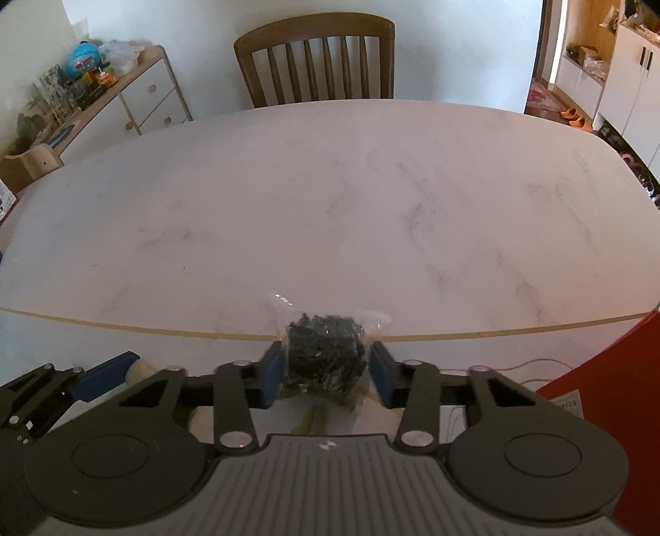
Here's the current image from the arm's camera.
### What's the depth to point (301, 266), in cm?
21.2

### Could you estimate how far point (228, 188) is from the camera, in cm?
27.0

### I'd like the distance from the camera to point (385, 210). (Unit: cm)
23.0

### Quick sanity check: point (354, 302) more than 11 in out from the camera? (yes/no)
No

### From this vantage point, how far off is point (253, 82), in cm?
76.5

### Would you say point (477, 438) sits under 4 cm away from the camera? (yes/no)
No

